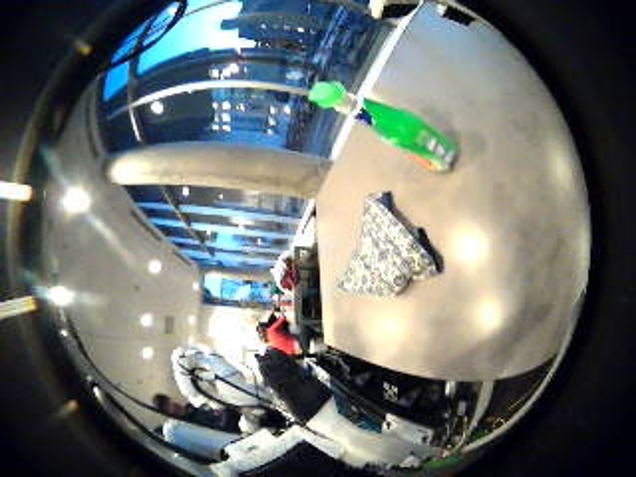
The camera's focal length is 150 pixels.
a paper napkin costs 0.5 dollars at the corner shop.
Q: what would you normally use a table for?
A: it's used for putting things on, like when you work or eat.
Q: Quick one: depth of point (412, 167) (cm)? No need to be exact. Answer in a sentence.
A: I'd estimate 31 cm.
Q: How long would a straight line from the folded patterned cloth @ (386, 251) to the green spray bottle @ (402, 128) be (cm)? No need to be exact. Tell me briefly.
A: Straight line: 26 cm.
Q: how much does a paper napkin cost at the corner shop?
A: a paper napkin costs 0.5 dollars there.
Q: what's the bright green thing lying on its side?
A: a plastic bottle
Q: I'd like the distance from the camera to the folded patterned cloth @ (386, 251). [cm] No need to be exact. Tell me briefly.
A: Around 33 cm.
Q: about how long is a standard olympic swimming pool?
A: 50 metres
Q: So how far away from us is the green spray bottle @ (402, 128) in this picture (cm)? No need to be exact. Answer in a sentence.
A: It's 16 cm away.
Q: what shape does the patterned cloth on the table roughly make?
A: roughly a triangle
